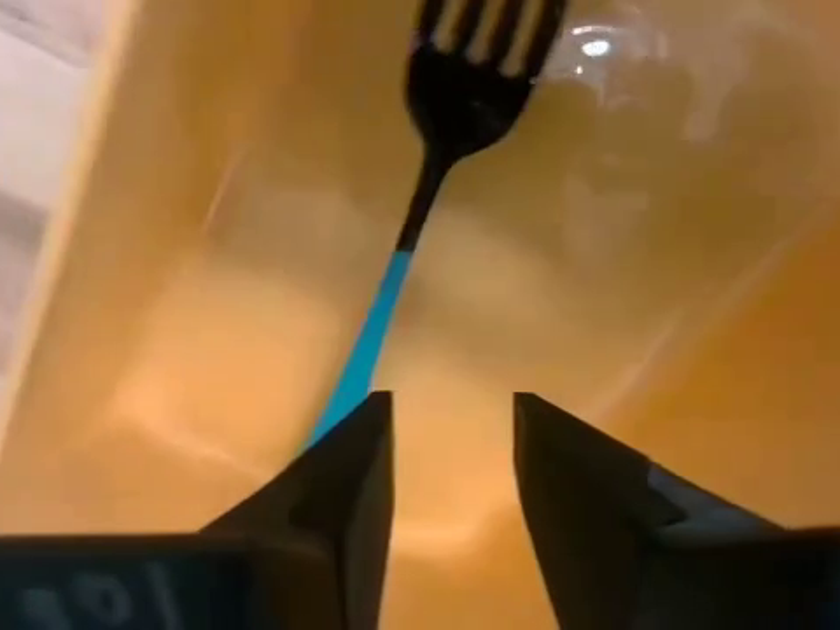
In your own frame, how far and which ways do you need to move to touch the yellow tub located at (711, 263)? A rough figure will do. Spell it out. Six centimetres right, two centimetres up, three centimetres forward
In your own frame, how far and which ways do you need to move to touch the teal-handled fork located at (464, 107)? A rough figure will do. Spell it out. Zero centimetres right, six centimetres up, three centimetres forward
